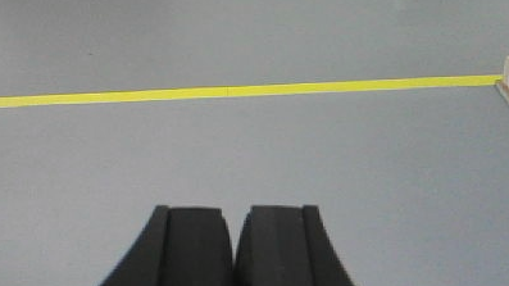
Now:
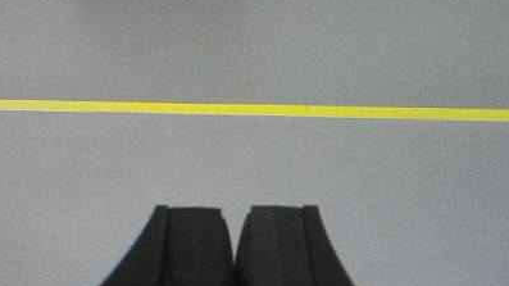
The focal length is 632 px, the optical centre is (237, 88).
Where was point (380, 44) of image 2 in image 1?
[294, 28]
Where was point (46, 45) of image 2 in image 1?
out of view
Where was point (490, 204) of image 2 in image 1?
[393, 162]
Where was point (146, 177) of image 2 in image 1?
[75, 162]
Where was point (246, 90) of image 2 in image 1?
[170, 77]
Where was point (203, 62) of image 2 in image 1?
[127, 53]
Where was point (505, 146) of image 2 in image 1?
[407, 111]
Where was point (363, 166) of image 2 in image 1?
[280, 137]
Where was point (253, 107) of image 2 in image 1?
[176, 91]
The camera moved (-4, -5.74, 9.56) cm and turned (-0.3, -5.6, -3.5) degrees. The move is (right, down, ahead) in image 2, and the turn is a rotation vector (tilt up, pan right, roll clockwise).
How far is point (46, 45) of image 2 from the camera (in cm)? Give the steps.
Match in image 1: out of view, so can't triangulate
Depth by eye ≈ 212.2 cm
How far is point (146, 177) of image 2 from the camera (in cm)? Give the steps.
Match in image 1: (75, 162)
Lens distortion: small
Without the rotation = (75, 162) rotated by (0.3, 5.6, 3.5) degrees = (135, 149)
Parallax in y = 149 - 177 = -28 px
Pixels from centre = 149 - 88 = 61 px
Depth = (focal length × move down - pixels from centre × move ahead) / parallax = (632 × (-5.74) - 61 × 9.56) / (-28) = (-3627.68 - 583.16) / (-28) = -4210.84 / (-28) = 150.4 cm
